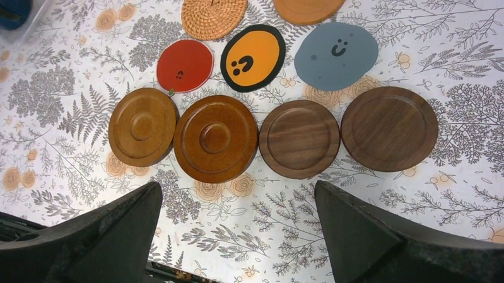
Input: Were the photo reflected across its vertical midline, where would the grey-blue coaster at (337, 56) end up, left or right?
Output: Left.
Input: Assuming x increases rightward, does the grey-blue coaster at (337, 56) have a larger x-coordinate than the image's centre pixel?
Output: Yes.
